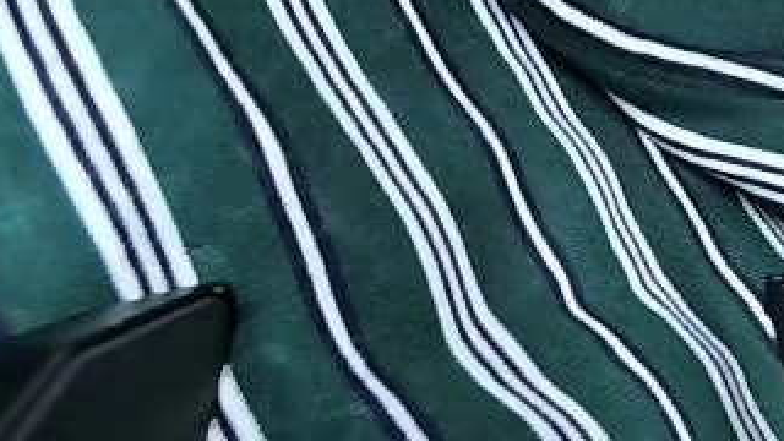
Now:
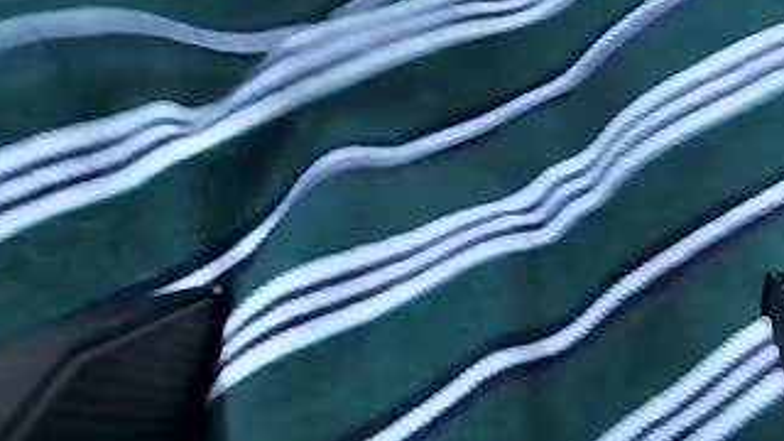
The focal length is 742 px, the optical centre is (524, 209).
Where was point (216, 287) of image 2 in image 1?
on the gripper
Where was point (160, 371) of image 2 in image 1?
on the gripper
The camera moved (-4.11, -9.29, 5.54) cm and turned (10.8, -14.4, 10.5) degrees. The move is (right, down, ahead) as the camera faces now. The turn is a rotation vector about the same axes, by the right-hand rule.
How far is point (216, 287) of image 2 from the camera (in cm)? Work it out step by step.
Same point in image 1: it moves with the camera, so can't triangulate
Estimated depth: about 9.4 cm
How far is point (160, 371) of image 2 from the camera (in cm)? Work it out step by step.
Same point in image 1: it moves with the camera, so can't triangulate
Estimated depth: about 8.1 cm
